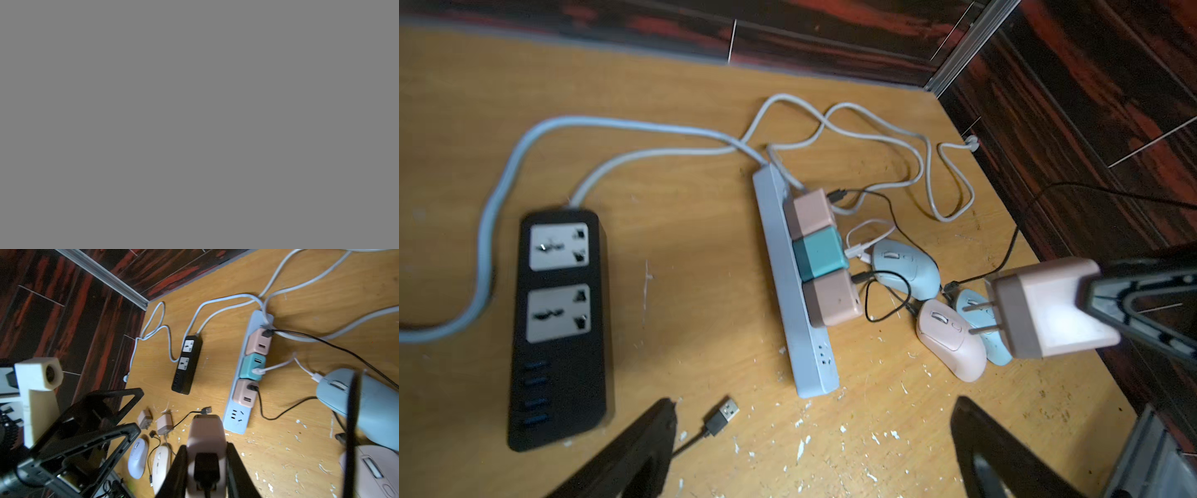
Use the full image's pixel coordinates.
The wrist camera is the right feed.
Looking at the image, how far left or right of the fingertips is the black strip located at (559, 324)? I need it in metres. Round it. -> left: 0.17 m
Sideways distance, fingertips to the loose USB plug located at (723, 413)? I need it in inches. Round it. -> left: 3 in
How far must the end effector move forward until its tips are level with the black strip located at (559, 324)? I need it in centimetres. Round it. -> 9 cm
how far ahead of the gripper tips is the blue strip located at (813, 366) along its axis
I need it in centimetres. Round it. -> 11 cm
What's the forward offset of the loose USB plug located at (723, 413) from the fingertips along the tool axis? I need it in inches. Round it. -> 3 in
